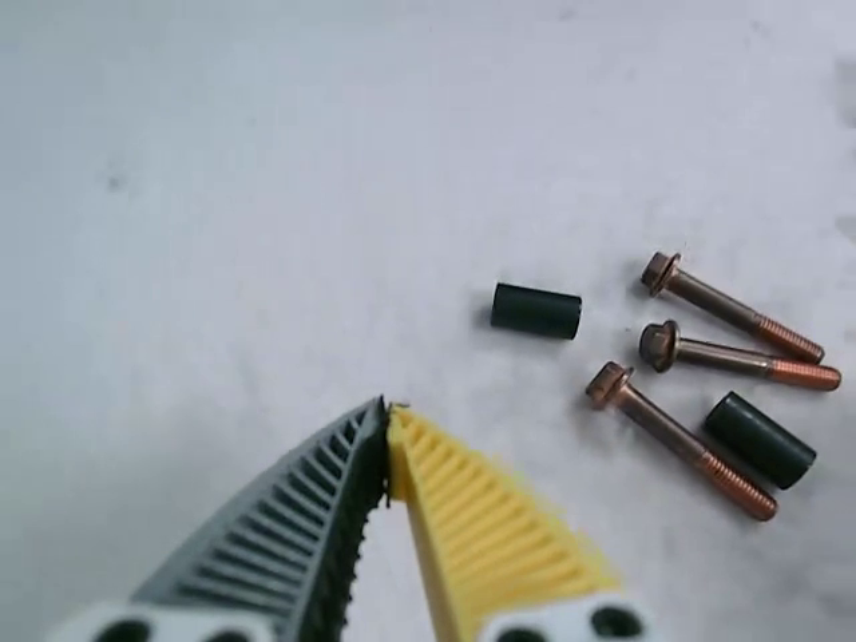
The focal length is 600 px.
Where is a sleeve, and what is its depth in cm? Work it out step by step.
Position in the image: (534, 309)
Edges: (493, 304), (579, 319)
Span in the image = sqrt((579 - 493)^2 + (319 - 304)^2) = 87 px
Actual span ≈ 3.1 cm
Distance from the camera = focal length * actual span / span in the image = 600 * 3.1 / 87 = 21.4 cm
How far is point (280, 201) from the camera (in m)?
0.25
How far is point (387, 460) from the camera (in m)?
0.12
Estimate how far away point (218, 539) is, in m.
0.09
